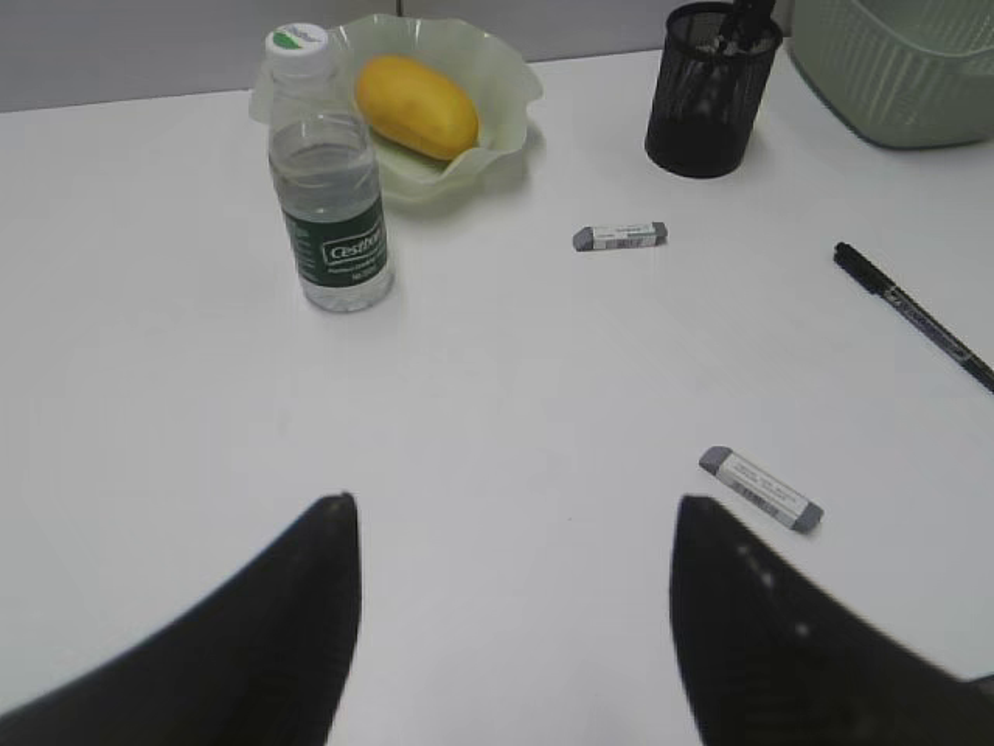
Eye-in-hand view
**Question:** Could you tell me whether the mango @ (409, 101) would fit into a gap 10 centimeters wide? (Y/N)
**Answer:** Y

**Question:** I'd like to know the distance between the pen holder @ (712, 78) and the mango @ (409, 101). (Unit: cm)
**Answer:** 22 centimeters

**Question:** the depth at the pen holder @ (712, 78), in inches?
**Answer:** 21 inches

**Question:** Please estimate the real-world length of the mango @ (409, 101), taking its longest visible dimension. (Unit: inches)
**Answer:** 4 inches

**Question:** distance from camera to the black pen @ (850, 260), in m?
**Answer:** 0.53 meters

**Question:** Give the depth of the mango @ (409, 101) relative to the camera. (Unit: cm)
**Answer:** 57 centimeters

